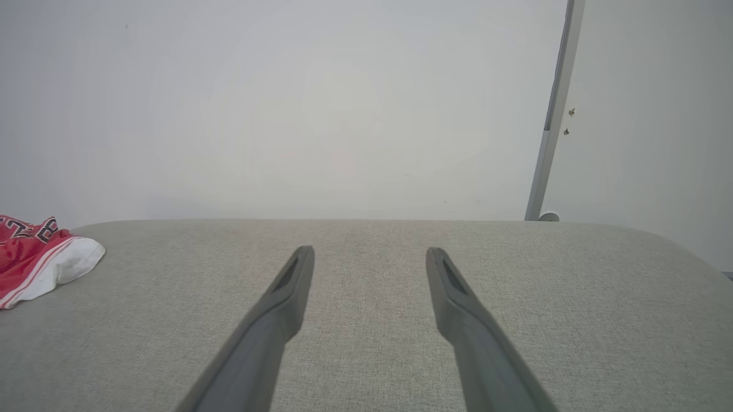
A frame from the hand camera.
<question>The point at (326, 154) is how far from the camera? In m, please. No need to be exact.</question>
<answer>Around 0.57 m.</answer>
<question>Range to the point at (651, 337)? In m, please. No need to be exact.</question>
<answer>Around 0.22 m.</answer>
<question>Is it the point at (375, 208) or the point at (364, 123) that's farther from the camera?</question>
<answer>The point at (375, 208).</answer>
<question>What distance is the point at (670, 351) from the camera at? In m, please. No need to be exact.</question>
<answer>Around 0.21 m.</answer>
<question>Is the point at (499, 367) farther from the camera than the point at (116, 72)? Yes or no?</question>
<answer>No.</answer>
